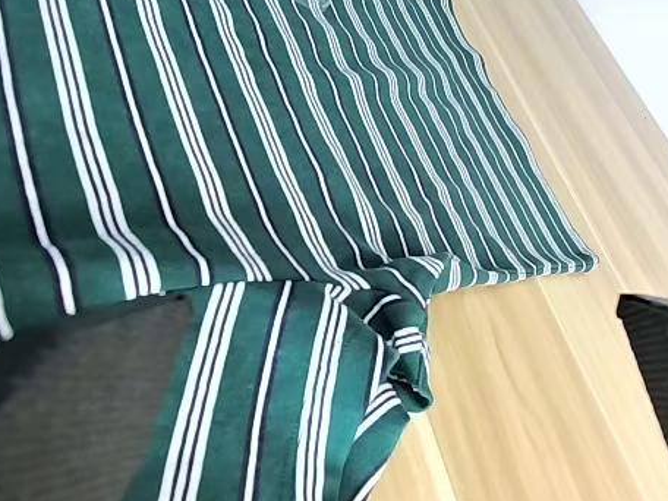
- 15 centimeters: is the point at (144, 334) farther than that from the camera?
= No.
